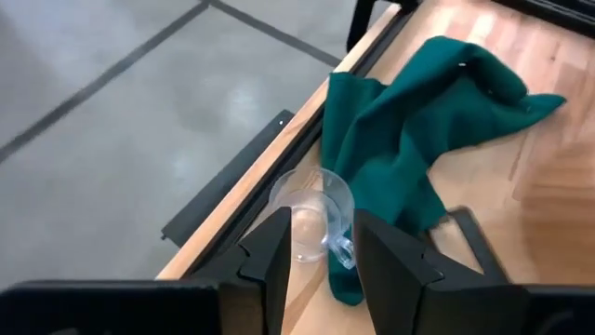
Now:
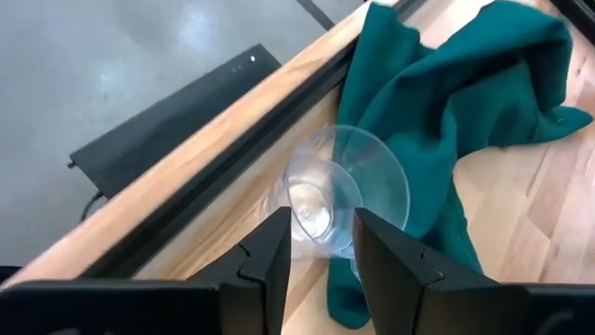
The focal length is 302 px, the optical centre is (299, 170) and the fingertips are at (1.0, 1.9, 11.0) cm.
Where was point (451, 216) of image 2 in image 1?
[424, 212]
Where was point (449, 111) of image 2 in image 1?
[404, 132]
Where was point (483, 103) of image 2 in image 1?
[432, 119]
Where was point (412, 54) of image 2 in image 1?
[373, 96]
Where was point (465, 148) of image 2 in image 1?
[431, 155]
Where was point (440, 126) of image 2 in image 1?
[398, 145]
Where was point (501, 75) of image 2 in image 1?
[449, 92]
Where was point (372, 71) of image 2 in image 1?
[341, 119]
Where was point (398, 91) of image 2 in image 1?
[361, 129]
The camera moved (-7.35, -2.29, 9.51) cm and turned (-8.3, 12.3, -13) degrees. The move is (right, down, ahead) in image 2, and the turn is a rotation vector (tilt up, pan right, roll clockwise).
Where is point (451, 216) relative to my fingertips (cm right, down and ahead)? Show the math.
Match in image 1: (424, 212)
Lens distortion: small
Without the rotation = (424, 212) rotated by (8.3, -12.3, 13) degrees = (346, 185)
Shift in x = 346 - 451 = -105 px
Pixels from centre = 346 - 299 = 47 px
Depth = (focal length * move right - pixels from centre * move ahead) / shift = (302 * (-7.35) - 47 * 9.51) / (-105) = (-2219.7 - 446.97) / (-105) = -2666.67 / (-105) = 25.4 cm
Right of the camera = (x - centre x) * depth / focal length = (451 - 299) * 25.4 / 302 = 12.8 cm
Down from the camera = (y - centre y) * depth / focal length = (216 - 170) * 25.4 / 302 = 3.9 cm
Offset = (right, down, depth) - fingertips = (12.8, 3.9, 25.4) - (1.0, 1.9, 11.0) = (11.8, 2.0, 14.4) cm
Between the fingers? no
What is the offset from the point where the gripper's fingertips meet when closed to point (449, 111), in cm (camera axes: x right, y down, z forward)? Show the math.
Match in image 1: (404, 132)
Lens distortion: small
Without the rotation = (404, 132) rotated by (8.3, -12.3, 13) degrees = (348, 107)
Shift in x = 348 - 449 = -101 px
Pixels from centre = 348 - 299 = 49 px
Depth = (focal length * move right - pixels from centre * move ahead) / shift = (302 * (-7.35) - 49 * 9.51) / (-101) = (-2219.7 - 465.99) / (-101) = -2685.69 / (-101) = 26.6 cm
Right of the camera = (x - centre x) * depth / focal length = (449 - 299) * 26.6 / 302 = 13.2 cm
Down from the camera = (y - centre y) * depth / focal length = (111 - 170) * 26.6 / 302 = -5.2 cm
Offset = (right, down, depth) - fingertips = (13.2, -5.2, 26.6) - (1.0, 1.9, 11.0) = (12.2, -7.1, 15.6) cm
Between the fingers? no
